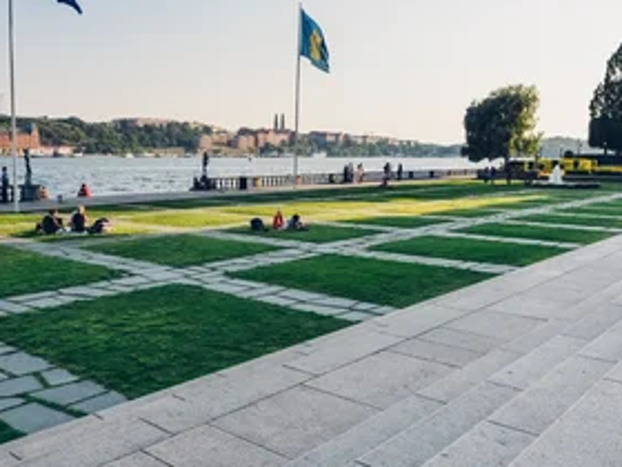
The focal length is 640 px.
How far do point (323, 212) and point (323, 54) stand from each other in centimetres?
1540

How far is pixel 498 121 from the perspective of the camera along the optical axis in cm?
6095

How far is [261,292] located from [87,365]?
4.02 m

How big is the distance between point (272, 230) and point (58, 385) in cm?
1198

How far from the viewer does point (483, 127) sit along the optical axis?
2433 inches

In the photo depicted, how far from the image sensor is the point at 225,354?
6741 mm

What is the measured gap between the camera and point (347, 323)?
825 centimetres

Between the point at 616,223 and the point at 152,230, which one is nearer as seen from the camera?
the point at 152,230

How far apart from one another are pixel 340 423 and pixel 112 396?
2017 mm

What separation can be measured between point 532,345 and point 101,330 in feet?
16.2

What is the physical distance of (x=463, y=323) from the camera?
8.28m

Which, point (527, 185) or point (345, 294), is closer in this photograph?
point (345, 294)

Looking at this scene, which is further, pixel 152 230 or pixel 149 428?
pixel 152 230

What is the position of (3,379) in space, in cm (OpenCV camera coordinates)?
(-294, 139, 575)

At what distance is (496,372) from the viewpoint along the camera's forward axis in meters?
6.14

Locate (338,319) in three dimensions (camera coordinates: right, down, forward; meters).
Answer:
(0.32, 1.12, 8.46)

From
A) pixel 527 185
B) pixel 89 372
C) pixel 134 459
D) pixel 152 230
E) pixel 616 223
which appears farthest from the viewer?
pixel 527 185

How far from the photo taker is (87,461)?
415 cm

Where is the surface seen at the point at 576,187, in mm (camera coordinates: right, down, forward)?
(16338, -2859, 42465)

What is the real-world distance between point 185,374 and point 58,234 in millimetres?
11109

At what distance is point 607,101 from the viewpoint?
67807 millimetres

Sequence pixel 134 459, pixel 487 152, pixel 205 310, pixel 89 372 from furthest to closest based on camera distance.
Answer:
1. pixel 487 152
2. pixel 205 310
3. pixel 89 372
4. pixel 134 459

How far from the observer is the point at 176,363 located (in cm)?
638
